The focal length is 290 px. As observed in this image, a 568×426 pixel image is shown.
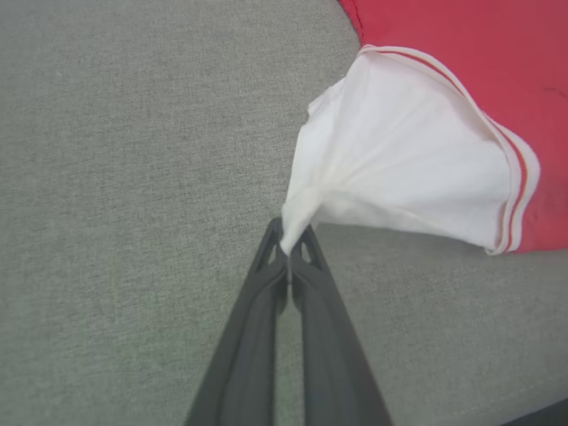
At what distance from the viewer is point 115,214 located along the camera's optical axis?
6.33 inches

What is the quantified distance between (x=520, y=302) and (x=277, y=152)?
0.532 feet

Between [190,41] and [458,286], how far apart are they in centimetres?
23.6

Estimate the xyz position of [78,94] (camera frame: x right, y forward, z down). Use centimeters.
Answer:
(-13.4, 19.2, -7.7)

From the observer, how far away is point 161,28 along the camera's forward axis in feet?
0.71

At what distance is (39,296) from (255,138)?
0.451ft

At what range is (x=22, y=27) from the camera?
0.754 feet

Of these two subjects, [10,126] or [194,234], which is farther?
[10,126]

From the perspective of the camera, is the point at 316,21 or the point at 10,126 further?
the point at 316,21

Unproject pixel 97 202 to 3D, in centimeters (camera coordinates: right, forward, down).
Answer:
(-10.1, 16.4, -0.6)

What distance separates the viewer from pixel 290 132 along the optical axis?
0.17 meters

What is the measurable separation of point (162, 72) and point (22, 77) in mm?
101

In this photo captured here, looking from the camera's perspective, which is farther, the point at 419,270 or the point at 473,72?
the point at 473,72

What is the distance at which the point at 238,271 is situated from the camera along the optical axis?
0.493ft

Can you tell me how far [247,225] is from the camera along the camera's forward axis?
157 millimetres

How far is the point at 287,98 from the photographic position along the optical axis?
7.27 inches

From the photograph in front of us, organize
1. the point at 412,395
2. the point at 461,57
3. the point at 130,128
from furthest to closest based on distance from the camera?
the point at 461,57 → the point at 130,128 → the point at 412,395

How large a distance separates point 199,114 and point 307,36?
0.332 ft

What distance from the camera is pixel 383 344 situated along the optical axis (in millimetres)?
144

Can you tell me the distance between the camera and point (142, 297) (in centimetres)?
14.8

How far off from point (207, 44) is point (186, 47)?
15 mm

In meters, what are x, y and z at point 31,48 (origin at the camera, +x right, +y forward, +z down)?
(-0.189, 0.216, -0.123)

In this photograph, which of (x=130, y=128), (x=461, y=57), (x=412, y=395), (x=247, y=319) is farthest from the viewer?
(x=461, y=57)
